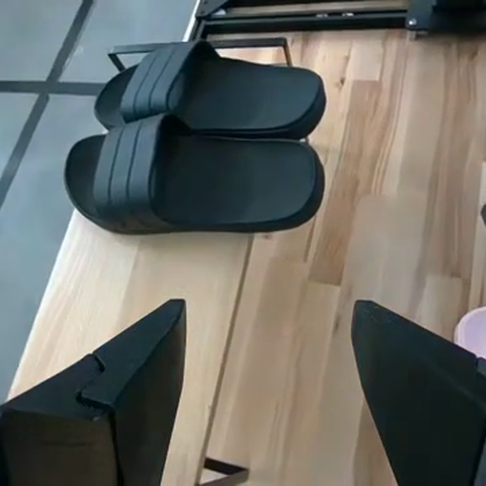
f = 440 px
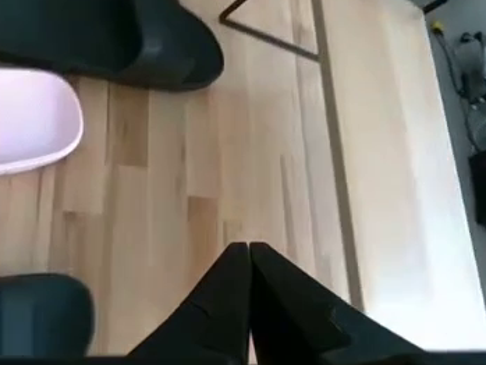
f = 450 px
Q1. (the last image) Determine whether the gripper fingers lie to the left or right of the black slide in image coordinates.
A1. Right.

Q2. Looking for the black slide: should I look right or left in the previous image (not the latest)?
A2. Left.

